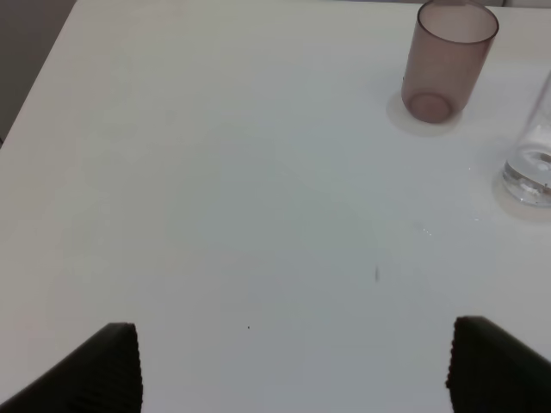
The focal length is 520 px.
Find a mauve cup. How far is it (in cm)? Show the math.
Pixel: (456, 30)
Endpoints: (411, 45), (478, 74)
Span in pixels = √((478 - 411)² + (74 - 45)²) = 73 px
True span ≈ 5.9 cm
Distance from the camera = focal length · true span / span in pixels = 520 · 5.9 / 73 = 42.0 cm
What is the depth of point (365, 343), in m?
0.34
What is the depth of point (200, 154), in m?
0.45
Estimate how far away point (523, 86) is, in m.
0.51
